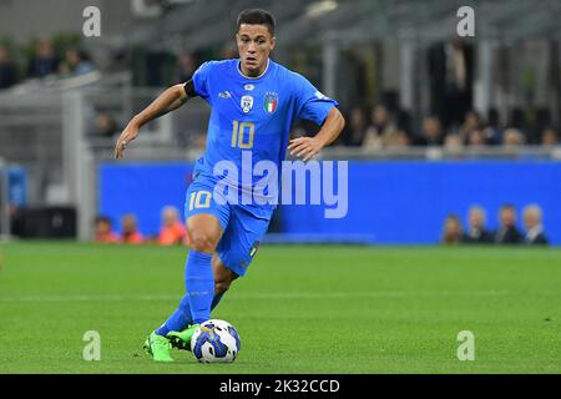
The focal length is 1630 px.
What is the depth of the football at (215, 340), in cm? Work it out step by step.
Edge pixels: (190, 341), (240, 340)
Real size: about 33.2 cm
Apparent size = sqrt((240 - 190)^2 + (341 - 340)^2) = 50 px
Distance from the camera = focal length * real size / apparent size = 1630 * 33.2 / 50 = 1082.3 cm
